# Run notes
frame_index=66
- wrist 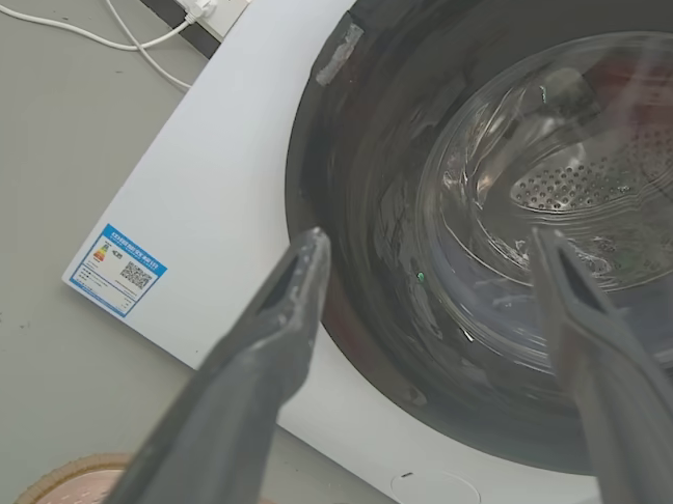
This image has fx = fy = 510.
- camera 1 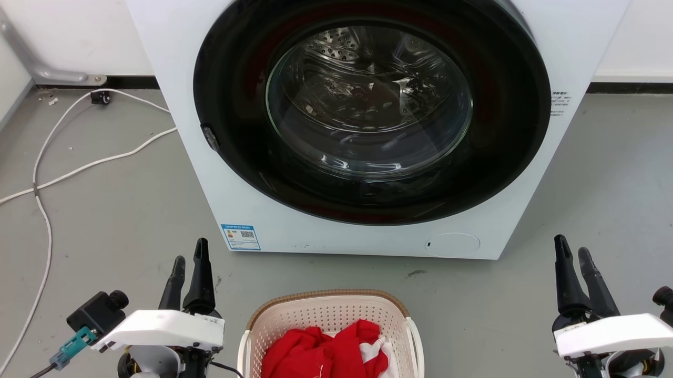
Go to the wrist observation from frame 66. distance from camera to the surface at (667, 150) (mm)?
352mm
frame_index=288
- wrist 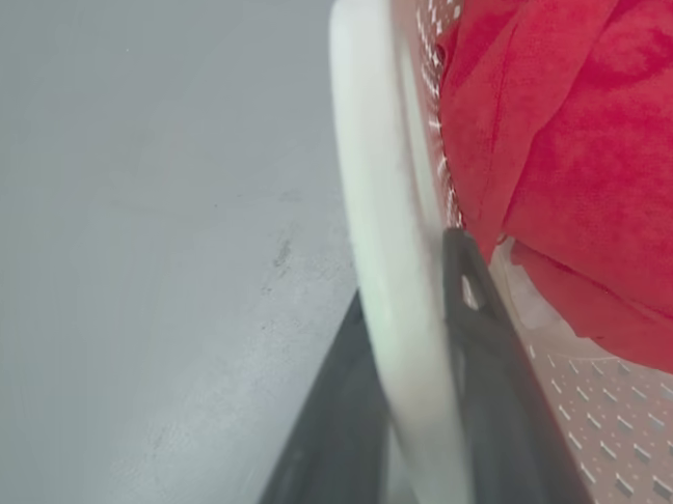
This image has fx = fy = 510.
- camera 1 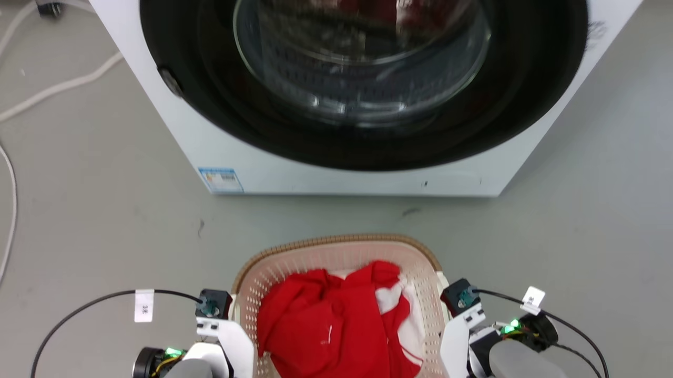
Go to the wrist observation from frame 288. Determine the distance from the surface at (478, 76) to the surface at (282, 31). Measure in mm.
254mm
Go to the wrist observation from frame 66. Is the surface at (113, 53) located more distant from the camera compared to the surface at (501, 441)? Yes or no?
yes
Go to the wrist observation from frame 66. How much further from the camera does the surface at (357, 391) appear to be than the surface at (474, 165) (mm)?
177mm
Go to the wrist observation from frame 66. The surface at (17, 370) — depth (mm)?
573mm
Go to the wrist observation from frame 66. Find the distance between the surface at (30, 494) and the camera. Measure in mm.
371mm
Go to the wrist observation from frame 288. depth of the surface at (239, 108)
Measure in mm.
397mm
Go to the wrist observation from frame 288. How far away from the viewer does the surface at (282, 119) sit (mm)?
388mm
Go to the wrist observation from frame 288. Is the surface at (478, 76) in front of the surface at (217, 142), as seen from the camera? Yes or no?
yes
